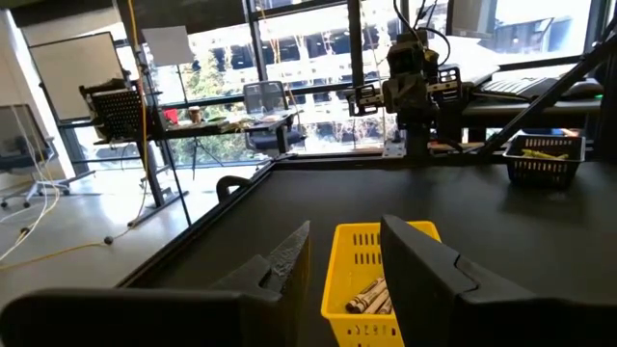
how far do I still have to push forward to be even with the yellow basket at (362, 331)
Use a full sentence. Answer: Moving straight along its axis, the tool tip reaches the level of the yellow basket after 9.6 cm.
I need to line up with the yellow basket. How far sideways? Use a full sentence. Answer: The arm's lateral step to align the jaws with the yellow basket is 3.1 cm to the right.
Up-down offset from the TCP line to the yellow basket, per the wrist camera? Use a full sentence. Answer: In the gripper frame, the vertical correction needed to align with the yellow basket is 14.7 cm down.
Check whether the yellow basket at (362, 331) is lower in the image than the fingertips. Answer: Yes.
